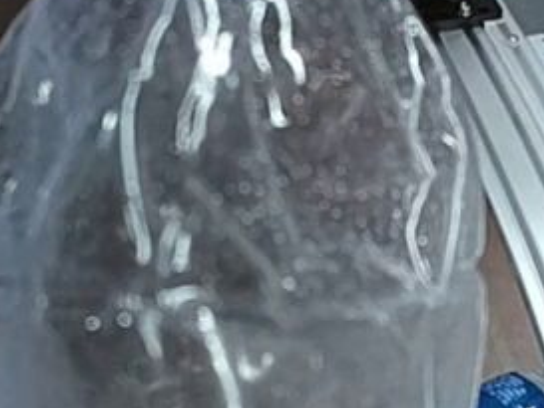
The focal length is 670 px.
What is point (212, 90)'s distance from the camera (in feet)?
0.183

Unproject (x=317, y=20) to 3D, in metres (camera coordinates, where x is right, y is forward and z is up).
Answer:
(0.004, 0.058, 0.016)

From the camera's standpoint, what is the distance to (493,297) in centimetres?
40.1

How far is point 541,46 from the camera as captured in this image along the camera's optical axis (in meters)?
0.518

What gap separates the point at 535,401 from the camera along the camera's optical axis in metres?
0.302

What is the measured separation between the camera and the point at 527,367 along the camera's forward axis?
0.373 m

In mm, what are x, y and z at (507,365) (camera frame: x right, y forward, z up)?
(141, 375, -93)

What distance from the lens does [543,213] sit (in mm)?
431

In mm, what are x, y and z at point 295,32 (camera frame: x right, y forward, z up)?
(2, 57, 15)

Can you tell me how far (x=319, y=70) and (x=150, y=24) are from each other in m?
0.015

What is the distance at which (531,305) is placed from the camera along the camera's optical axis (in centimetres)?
39.5

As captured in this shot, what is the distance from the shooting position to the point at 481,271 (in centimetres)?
40.8

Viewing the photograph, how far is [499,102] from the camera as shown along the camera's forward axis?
0.488 meters
